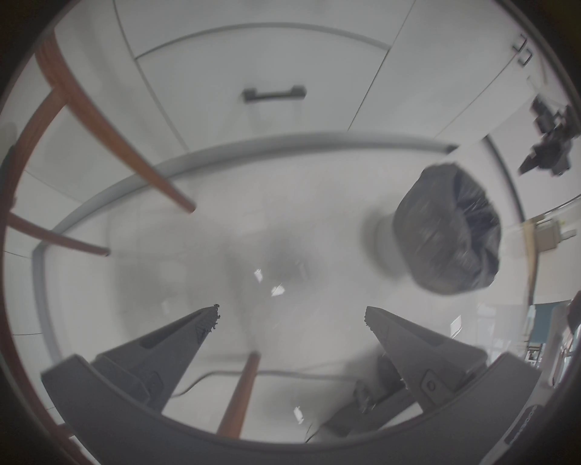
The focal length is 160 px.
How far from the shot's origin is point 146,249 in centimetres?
34.2

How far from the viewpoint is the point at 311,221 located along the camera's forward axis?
39.7 cm

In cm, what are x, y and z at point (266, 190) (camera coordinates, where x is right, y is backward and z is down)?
(-6.3, -40.6, -11.4)

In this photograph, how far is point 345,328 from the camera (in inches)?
13.63

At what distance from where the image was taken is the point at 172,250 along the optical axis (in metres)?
0.350

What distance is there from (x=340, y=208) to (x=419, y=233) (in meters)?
0.238

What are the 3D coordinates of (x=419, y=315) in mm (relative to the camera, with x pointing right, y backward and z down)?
(398, -363, 253)

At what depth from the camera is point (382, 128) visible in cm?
35.0

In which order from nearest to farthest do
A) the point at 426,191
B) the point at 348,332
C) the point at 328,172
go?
the point at 426,191 → the point at 348,332 → the point at 328,172

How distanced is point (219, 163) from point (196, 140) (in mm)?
148

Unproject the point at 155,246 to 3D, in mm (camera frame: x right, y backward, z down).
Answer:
(-369, -346, 36)

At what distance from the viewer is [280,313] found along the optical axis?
0.344 metres

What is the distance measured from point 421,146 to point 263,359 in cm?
99.7

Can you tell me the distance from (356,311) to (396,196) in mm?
376

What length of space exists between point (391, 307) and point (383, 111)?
0.510 m

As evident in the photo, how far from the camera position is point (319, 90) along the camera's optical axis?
0.226 meters

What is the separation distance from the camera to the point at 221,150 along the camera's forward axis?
37.7cm

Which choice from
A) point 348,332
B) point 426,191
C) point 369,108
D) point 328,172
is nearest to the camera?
point 426,191

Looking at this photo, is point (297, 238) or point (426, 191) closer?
point (426, 191)

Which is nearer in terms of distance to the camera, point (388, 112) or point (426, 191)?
point (426, 191)

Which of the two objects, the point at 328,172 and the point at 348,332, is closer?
the point at 348,332

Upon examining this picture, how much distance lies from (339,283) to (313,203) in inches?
8.49

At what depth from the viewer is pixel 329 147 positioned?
1.512ft
